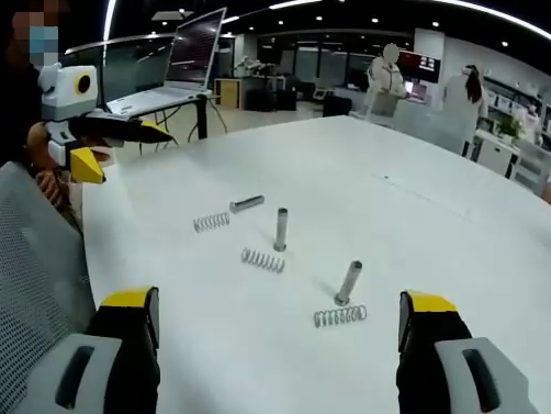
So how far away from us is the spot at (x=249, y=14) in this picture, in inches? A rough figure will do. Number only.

158

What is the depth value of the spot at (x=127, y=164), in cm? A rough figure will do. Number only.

50

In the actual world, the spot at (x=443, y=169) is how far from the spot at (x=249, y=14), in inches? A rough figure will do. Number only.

223

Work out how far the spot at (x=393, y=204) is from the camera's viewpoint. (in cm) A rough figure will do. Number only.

41

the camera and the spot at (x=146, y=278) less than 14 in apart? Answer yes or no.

yes

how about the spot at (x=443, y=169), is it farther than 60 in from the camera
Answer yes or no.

no

